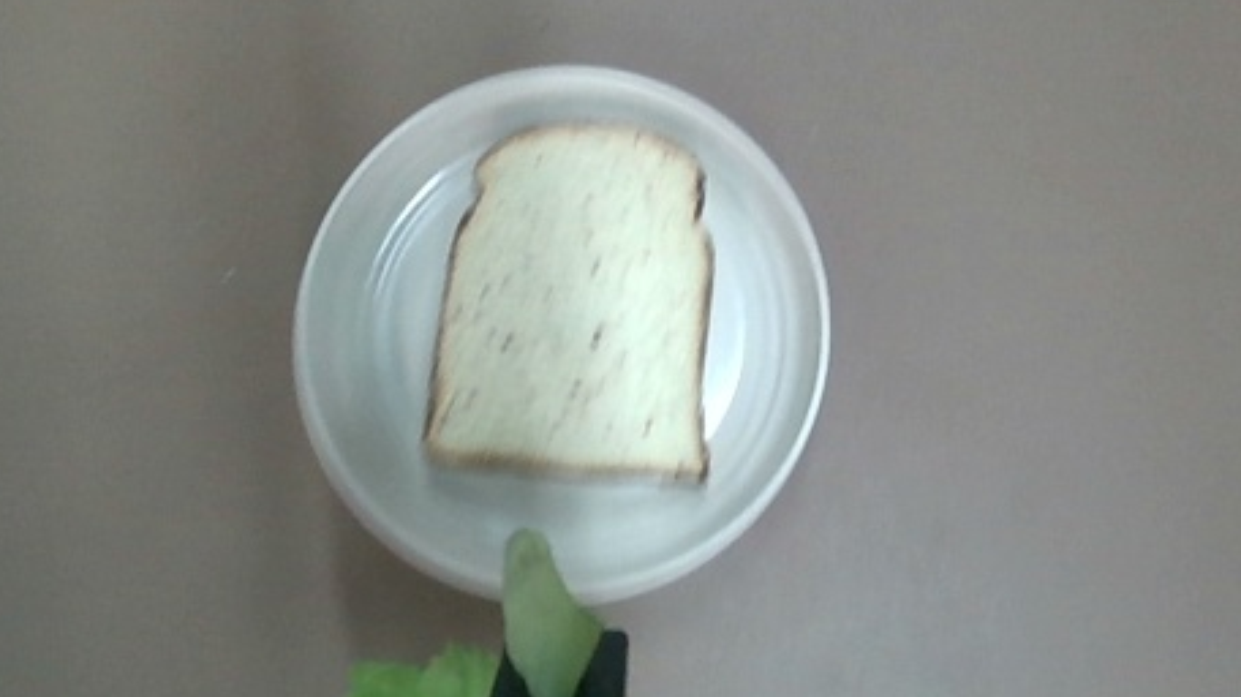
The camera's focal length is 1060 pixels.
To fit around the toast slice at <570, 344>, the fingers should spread 101 millimetres.
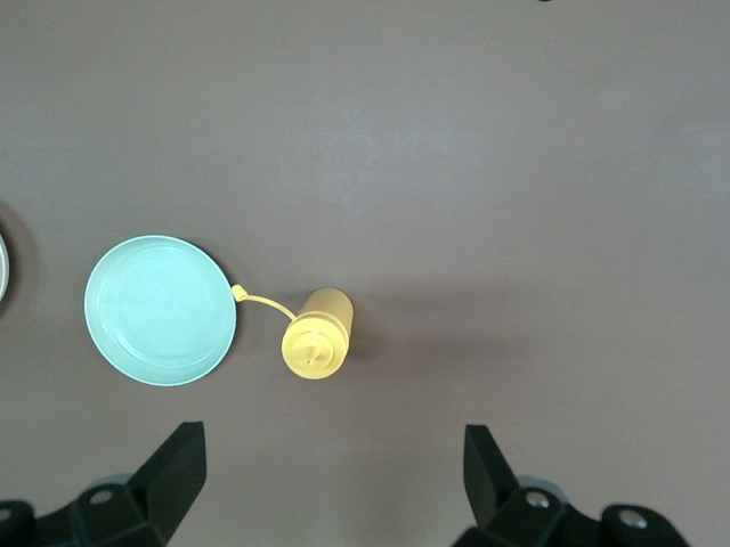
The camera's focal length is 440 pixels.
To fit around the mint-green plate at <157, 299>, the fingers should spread 198 millimetres.
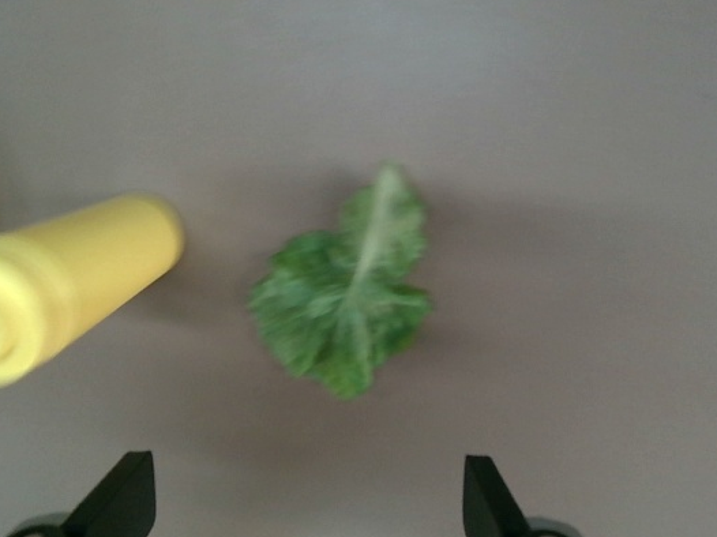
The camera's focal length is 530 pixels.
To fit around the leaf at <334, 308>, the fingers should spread 130 millimetres.
